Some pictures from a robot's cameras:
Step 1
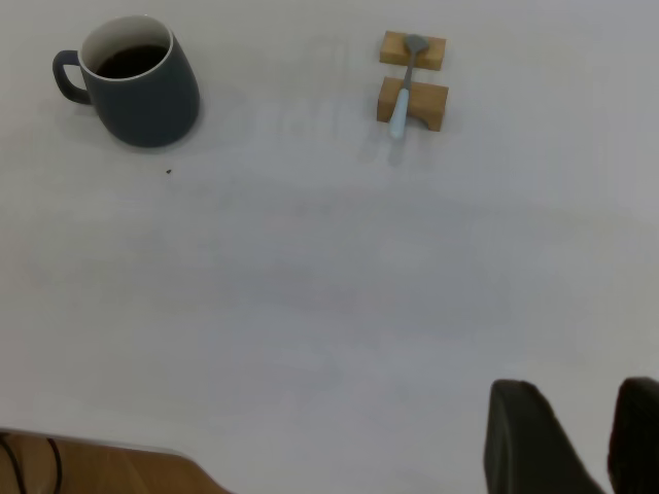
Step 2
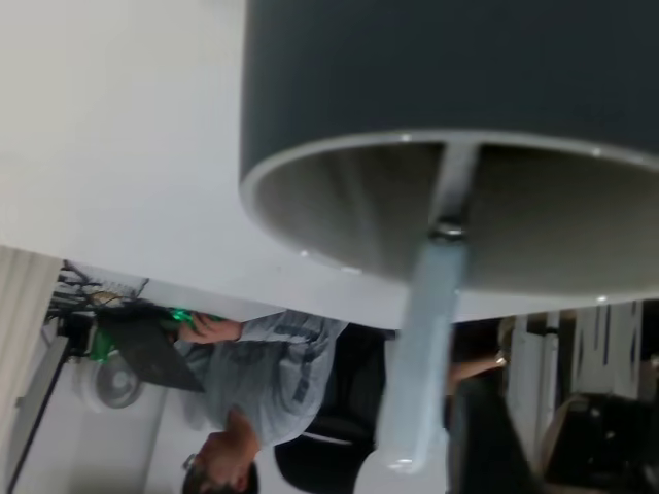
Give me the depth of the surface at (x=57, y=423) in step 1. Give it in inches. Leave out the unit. 18.1
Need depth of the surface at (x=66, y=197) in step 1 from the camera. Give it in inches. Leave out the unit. 21.7
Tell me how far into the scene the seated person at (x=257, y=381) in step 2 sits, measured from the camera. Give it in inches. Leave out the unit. 76.3
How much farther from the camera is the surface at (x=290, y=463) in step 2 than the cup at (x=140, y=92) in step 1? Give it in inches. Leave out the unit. 76.5
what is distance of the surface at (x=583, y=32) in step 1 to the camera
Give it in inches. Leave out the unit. 24.6
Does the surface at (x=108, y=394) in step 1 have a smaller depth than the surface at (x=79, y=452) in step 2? Yes.
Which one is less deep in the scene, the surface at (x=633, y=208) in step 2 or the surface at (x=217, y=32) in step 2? surface at (x=633, y=208) in step 2
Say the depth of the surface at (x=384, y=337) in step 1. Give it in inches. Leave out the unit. 19.0
